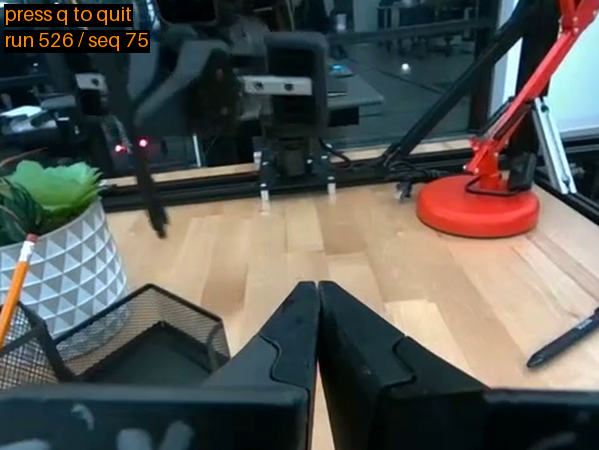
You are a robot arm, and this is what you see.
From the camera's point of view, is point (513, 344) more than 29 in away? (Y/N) N
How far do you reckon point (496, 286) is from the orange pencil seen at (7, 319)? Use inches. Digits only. 16.8
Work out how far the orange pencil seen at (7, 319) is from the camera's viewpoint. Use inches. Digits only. 11.3
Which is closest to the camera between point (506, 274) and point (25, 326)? point (25, 326)
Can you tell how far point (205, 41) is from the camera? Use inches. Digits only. 10.2
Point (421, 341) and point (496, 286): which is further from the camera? point (496, 286)
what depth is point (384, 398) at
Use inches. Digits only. 2.4
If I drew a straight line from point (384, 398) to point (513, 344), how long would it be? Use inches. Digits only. 13.7
